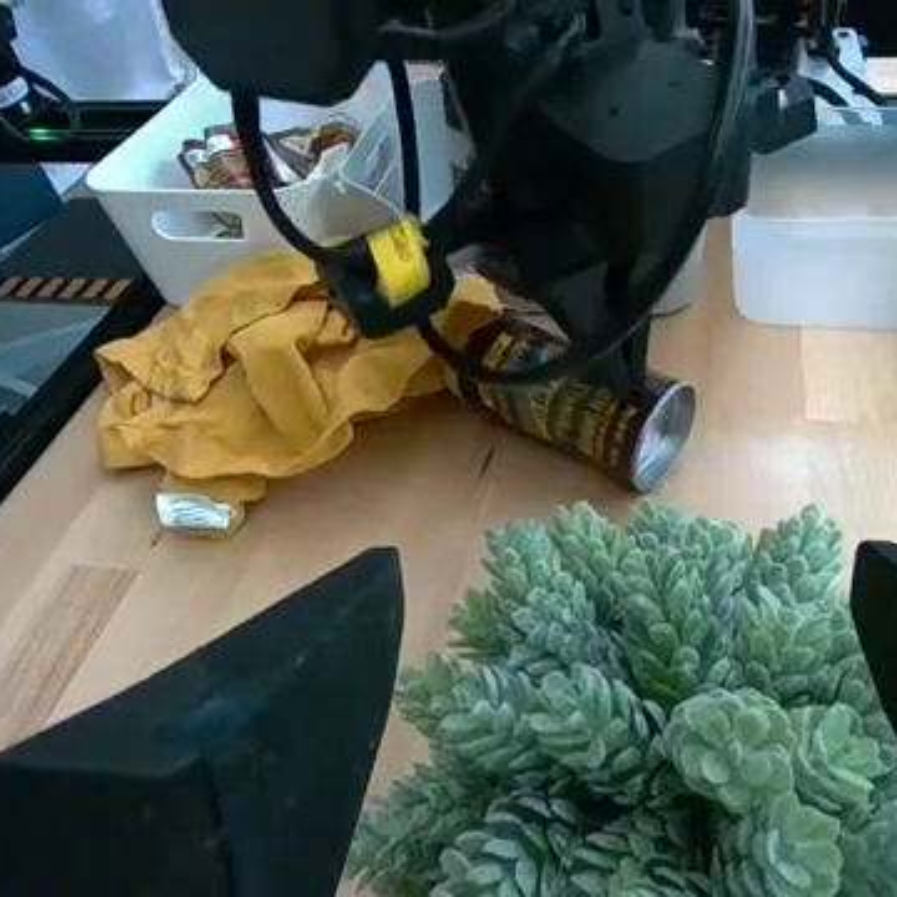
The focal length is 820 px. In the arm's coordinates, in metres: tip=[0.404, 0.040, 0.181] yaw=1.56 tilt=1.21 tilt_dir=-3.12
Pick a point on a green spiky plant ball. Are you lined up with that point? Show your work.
Green spiky plant ball: pixel (651, 721)
Spot straight below the gripper: (625, 764)
Offset right in the image ≈ 0.006 m
Offset up in the image ≈ 0.008 m
Image right, in the arm's axes = (cos(yaw), sin(yaw)) = (cos(1.56), sin(1.56)) = (0.011, 1.000)
Image up, in the arm's axes = (-sin(yaw), cos(yaw)) = (-1.000, 0.011)
Move = offset right · image right + offset up · image up = 0.006 · (0.011, 1.000) + 0.008 · (-1.000, 0.011) = (-0.008, 0.006) m
Target = tip + move = (0.404, 0.040) + (-0.008, 0.006) = (0.396, 0.046) m
Distance to move = √((-0.008)² + 0.006²) = 0.010 m
Lined up (within 0.02 m)? 0.010 < 0.02, so yes
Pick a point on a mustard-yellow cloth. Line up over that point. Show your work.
Mustard-yellow cloth: pixel (245, 382)
Spot straight below the gripper: (625, 764)
Offset right in the image ≈ -0.155 m
Offset up in the image ≈ 0.223 m
Image right, in the arm's axes = (cos(yaw), sin(yaw)) = (cos(1.56), sin(1.56)) = (0.011, 1.000)
Image up, in the arm's axes = (-sin(yaw), cos(yaw)) = (-1.000, 0.011)
Move = offset right · image right + offset up · image up = -0.155 · (0.011, 1.000) + 0.223 · (-1.000, 0.011) = (-0.225, -0.153) m
Target = tip + move = (0.404, 0.040) + (-0.225, -0.153) = (0.179, -0.113) m
Distance to move = √((-0.225)² + (-0.153)²) = 0.272 m
Lined up before moving (within 0.02 m)? 0.272 ≥ 0.02, so no
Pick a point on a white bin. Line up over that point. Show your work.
White bin: pixel (843, 260)
Spot straight below the gripper: (625, 764)
Offset right in the image ≈ 0.126 m
Offset up in the image ≈ 0.283 m
Image right, in the arm's axes = (cos(yaw), sin(yaw)) = (cos(1.56), sin(1.56)) = (0.011, 1.000)
Image up, in the arm's axes = (-sin(yaw), cos(yaw)) = (-1.000, 0.011)
Move = offset right · image right + offset up · image up = 0.126 · (0.011, 1.000) + 0.283 · (-1.000, 0.011) = (-0.282, 0.129) m
Target = tip + move = (0.404, 0.040) + (-0.282, 0.129) = (0.122, 0.169) m
Distance to move = √((-0.282)² + 0.129²) = 0.310 m
Lined up before moving (within 0.02 m)? 0.310 ≥ 0.02, so no
